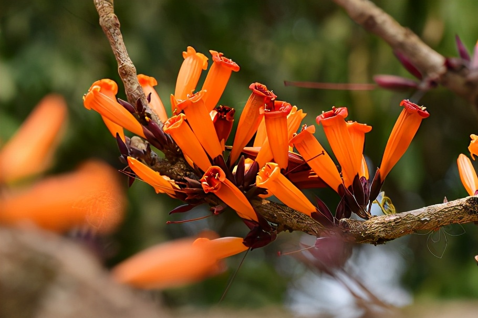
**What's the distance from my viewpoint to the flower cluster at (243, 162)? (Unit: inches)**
16.9

